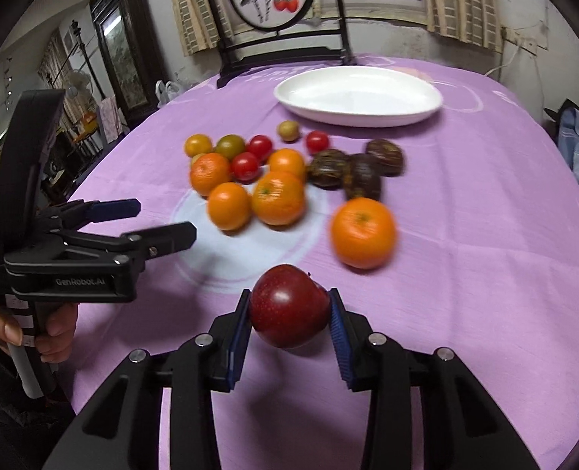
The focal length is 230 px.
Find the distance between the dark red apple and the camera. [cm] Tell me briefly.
The distance between the lens and the dark red apple is 9.3 cm.
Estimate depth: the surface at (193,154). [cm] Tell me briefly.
The camera is separated from the surface at (193,154) by 26.6 cm.
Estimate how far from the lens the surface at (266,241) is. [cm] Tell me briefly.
Along the camera's viewing axis, the surface at (266,241) is 18.2 cm out.
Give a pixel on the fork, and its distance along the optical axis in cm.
There isn't a fork in this view.
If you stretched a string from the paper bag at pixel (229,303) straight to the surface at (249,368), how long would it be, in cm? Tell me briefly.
I can't find the paper bag in this picture.
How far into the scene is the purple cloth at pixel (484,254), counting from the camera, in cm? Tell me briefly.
The camera is separated from the purple cloth at pixel (484,254) by 13.0 cm.
